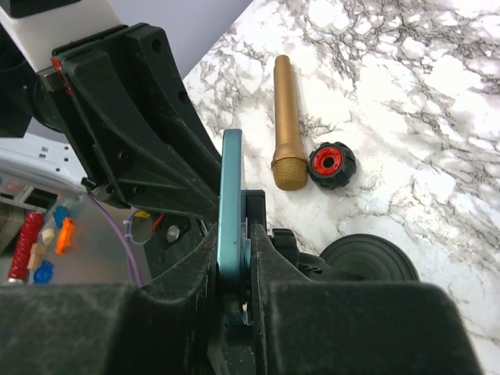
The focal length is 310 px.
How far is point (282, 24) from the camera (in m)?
0.556
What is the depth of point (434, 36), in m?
0.376
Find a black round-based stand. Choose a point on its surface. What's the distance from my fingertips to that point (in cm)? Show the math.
Where the fingertips would meet: at (239, 229), depth ≈ 14.9 cm
Black round-based stand: at (370, 257), depth ≈ 32.2 cm
Forward = object depth - fingertip depth = 32.2 - 14.9 = 17.3 cm
Right of the fingertips ≈ 13.1 cm
Down from the fingertips ≈ 5.2 cm
Distance = √(forward² + right² + down²) = √(17.3² + 13.1² + 5.2²) = 22.3 cm
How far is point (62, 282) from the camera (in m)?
0.701
